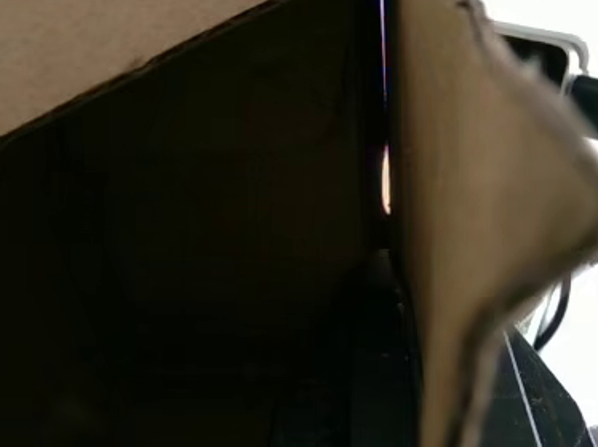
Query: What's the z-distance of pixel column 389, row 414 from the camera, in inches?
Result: 2.4 in
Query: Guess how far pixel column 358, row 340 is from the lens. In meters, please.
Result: 0.069 m
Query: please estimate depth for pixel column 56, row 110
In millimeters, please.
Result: 53 mm
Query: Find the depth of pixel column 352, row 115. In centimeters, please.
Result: 9.9 cm
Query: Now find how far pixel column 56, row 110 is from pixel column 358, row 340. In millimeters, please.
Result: 38 mm
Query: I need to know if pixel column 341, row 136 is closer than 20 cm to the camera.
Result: yes
